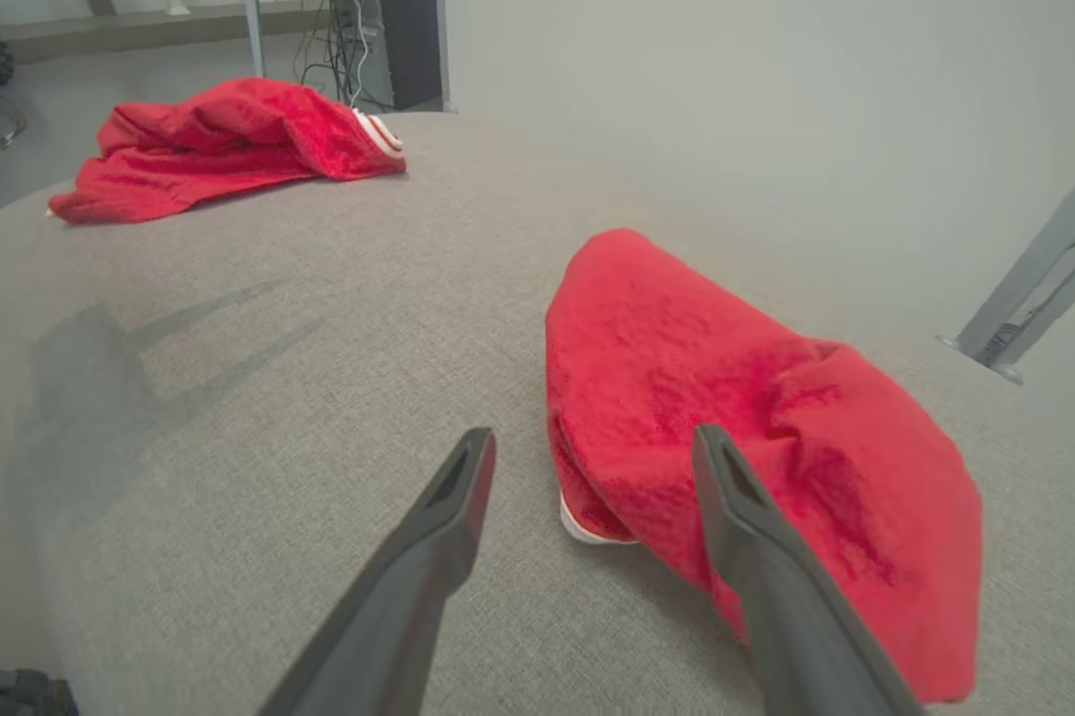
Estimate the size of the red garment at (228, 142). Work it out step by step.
Actual span ≈ 20.6 cm
Edges: (80, 171), (368, 115)
Apparent span = sqrt((368 - 80)^2 + (171 - 115)^2) = 293 px
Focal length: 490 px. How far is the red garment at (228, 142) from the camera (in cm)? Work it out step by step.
Distance = focal length * actual span / apparent span = 490 * 20.6 / 293 = 34.5 cm
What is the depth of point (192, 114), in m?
0.323
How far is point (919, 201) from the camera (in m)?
0.549
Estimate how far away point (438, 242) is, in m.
0.335
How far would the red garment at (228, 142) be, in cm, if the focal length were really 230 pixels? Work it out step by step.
Distance = focal length * actual span / apparent span = 230 * 20.6 / 293 = 16.2 cm
